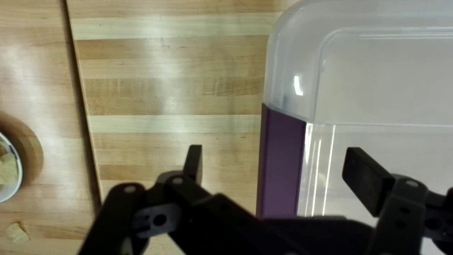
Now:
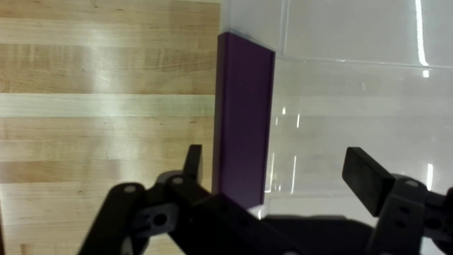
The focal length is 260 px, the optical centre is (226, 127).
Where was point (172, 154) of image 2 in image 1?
[226, 163]
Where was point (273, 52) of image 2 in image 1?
[304, 122]
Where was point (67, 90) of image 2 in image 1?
[145, 112]
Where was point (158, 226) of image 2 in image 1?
on the gripper
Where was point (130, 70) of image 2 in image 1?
[191, 95]
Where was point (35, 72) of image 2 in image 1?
[121, 99]
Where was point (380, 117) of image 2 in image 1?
[426, 134]
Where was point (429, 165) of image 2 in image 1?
out of view
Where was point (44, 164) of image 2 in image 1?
[130, 167]
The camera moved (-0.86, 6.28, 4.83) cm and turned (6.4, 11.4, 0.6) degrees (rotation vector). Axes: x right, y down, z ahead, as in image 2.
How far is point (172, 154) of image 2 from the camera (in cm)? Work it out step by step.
Match in image 1: (226, 163)
Lens distortion: small
With the camera's turn undone = (226, 163) rotated by (-6.4, -11.4, -0.6) degrees = (173, 195)
Shift in y = 195 - 154 = 41 px
Pixels from centre = 195 - 127 = 68 px
Depth = (focal length · move down - pixels from centre · move ahead) / shift = (260 · 6.28 - 68 · 4.83) / 41 = (1632.8 - 328.44) / 41 = 1304.36 / 41 = 31.8 cm
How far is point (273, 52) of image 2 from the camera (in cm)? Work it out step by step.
Match in image 1: (304, 122)
Lens distortion: small
With the camera's turn undone = (304, 122) rotated by (-6.4, -11.4, -0.6) degrees = (250, 150)
Shift in y = 150 - 52 = 98 px
Pixels from centre = 150 - 127 = 23 px
Depth = (focal length · move down - pixels from centre · move ahead) / shift = (260 · 6.28 - 23 · 4.83) / 98 = (1632.8 - 111.09) / 98 = 1521.71 / 98 = 15.5 cm
